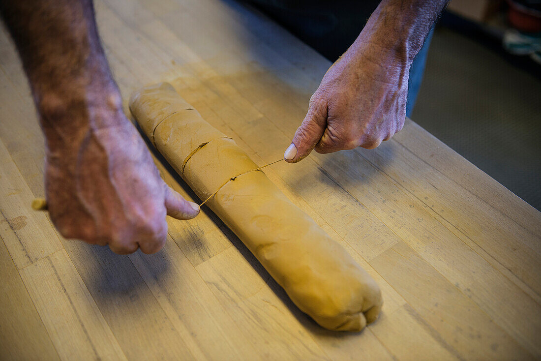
Input: Please tell me the depth of the clay log at (x=259, y=213) as seen from the camera. Use cm. Number only.
Output: 55.7
